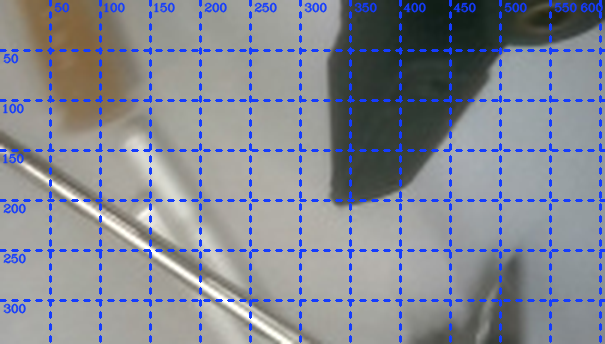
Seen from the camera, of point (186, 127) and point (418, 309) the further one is point (418, 309).
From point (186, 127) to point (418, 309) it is 9.6 centimeters.
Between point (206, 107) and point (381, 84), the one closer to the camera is point (381, 84).
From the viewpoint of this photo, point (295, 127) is 20.2 centimeters away.
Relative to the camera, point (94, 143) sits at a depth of 19.5 centimeters.
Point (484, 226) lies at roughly 22.5 centimeters from the camera.
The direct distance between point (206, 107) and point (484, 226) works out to 9.2 centimeters.
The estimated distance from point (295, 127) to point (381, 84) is 12.7 centimeters.
